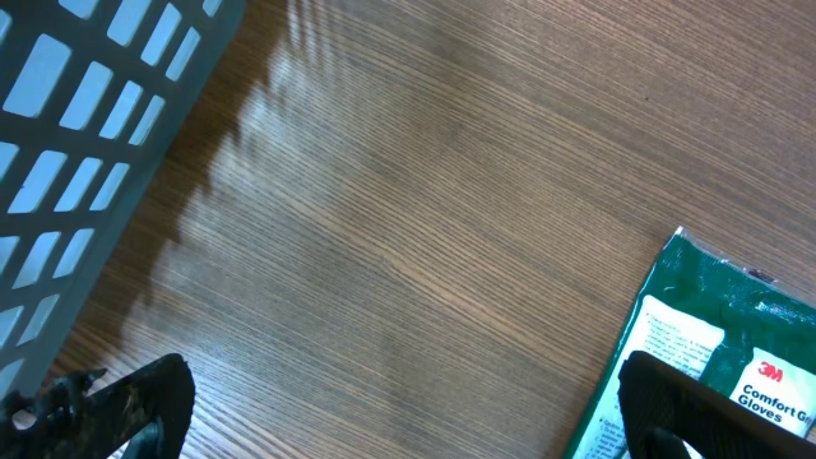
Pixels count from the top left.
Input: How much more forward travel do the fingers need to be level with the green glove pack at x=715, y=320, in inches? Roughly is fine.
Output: About 5 in.
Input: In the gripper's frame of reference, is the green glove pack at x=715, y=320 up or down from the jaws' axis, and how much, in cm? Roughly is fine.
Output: 9 cm down.
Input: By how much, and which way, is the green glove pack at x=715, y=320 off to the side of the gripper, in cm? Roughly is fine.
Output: 19 cm to the right.
